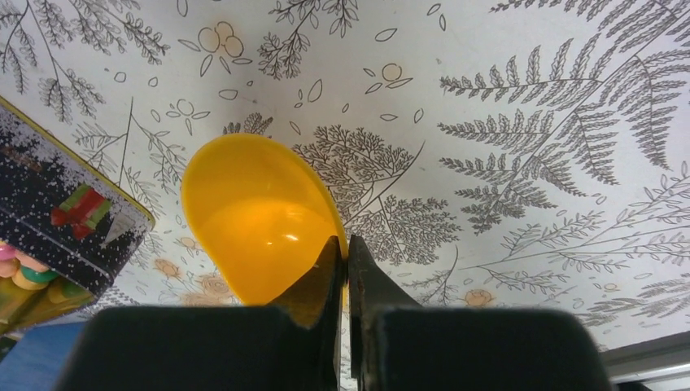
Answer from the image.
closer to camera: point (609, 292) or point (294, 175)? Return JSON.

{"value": "point (294, 175)"}

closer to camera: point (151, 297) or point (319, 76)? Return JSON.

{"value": "point (319, 76)"}

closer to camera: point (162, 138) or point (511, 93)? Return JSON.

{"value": "point (511, 93)"}

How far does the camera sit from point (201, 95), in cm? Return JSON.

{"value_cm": 15.4}

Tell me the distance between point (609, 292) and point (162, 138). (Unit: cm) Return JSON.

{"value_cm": 26.2}

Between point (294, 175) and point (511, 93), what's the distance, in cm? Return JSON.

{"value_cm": 8.8}

